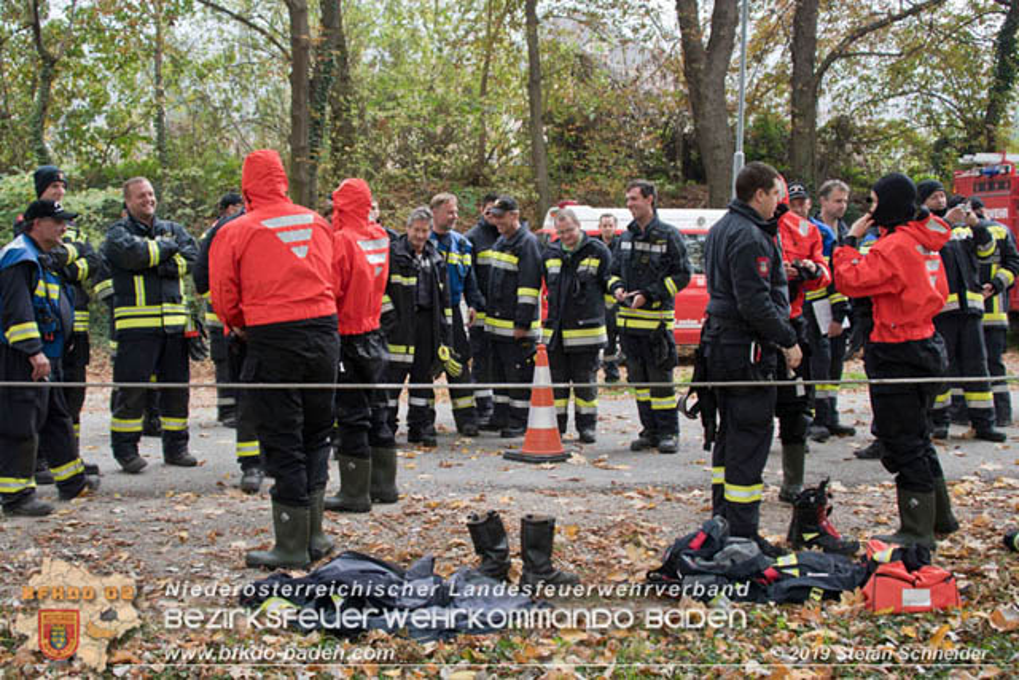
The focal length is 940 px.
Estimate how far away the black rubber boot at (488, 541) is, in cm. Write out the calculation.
Edges: (482, 512), (500, 581)
Physical size ≈ 38.2 cm
Apparent size = √((500 - 482)² + (581 - 512)²) = 71 px
Depth = focal length × physical size / apparent size = 940 × 38.2 / 71 = 505.7 cm
